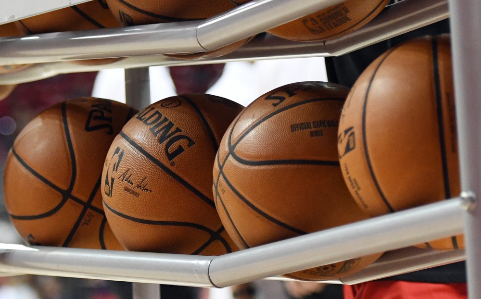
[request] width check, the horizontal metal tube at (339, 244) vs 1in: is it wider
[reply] Yes
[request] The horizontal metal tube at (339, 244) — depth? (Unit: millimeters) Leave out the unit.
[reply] 1010
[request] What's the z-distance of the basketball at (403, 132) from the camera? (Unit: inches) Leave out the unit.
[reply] 39.6
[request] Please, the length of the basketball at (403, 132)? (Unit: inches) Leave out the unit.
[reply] 9.5
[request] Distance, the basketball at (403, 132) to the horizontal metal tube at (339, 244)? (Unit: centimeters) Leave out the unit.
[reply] 14.9
